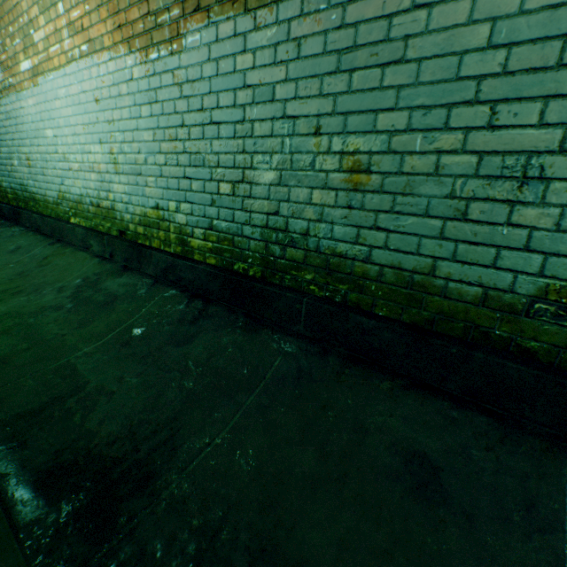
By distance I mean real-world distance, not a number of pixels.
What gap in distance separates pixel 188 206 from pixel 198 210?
12cm

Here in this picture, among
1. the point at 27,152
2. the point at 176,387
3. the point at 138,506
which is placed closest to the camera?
the point at 138,506

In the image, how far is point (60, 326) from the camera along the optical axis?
2219 mm

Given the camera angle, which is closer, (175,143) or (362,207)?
(362,207)

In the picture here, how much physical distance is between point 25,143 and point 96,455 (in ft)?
15.9

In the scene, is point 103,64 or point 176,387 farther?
point 103,64

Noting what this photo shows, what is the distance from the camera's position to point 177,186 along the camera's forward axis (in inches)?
92.2

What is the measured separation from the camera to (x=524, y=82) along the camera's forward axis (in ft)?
3.49

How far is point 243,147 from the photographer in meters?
1.87

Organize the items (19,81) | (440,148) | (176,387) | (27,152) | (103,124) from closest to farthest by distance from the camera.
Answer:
(440,148)
(176,387)
(103,124)
(19,81)
(27,152)

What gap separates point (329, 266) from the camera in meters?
1.71

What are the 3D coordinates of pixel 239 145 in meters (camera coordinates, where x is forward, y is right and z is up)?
(1.89, -0.29, 0.92)

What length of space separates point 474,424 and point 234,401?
111cm

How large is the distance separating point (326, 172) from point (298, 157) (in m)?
0.21

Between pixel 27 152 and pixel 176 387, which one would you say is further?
pixel 27 152

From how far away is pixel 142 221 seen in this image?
276 cm

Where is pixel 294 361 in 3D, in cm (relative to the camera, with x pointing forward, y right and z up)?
(161, 6, -44)

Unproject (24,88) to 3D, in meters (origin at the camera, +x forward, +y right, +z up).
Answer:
(3.61, -3.30, 2.49)

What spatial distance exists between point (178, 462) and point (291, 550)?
1.88ft

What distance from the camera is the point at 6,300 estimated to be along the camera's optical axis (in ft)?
8.59

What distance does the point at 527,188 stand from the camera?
1124 mm

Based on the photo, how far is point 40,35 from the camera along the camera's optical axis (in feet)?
9.95

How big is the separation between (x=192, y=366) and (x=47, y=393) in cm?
80
